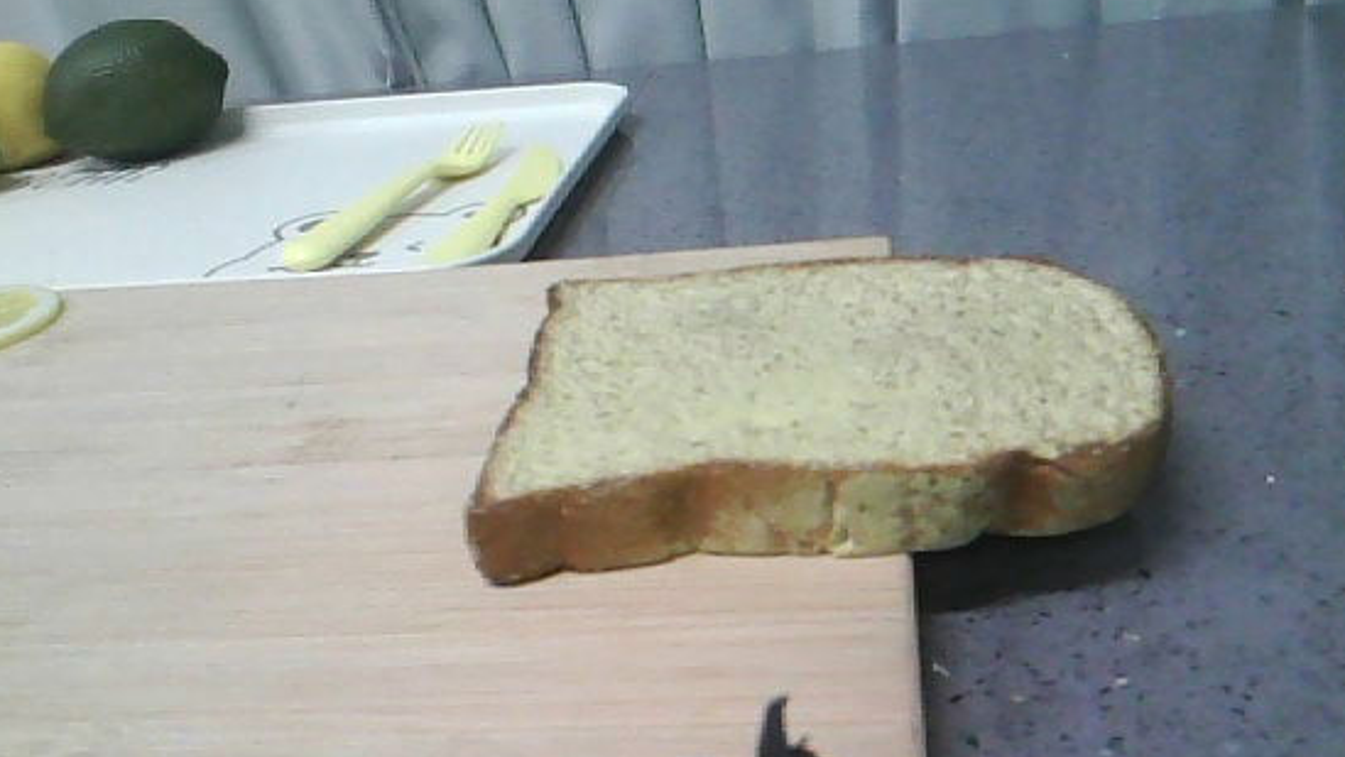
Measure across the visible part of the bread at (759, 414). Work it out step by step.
Physical size ≈ 13.9 cm
Edge pixels: (498, 434), (1167, 383)
Size in the image = √((1167 - 498)² + (434 - 383)²) = 671 px
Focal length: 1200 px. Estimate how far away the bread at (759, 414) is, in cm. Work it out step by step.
Distance from the camera = focal length × physical size / size in the image = 1200 × 13.9 / 671 = 24.9 cm
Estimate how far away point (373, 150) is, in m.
0.598
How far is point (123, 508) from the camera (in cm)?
27.9
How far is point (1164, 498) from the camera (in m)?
0.269
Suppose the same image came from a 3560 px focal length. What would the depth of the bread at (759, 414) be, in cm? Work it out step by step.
Distance from the camera = focal length × physical size / size in the image = 3560 × 13.9 / 671 = 73.7 cm
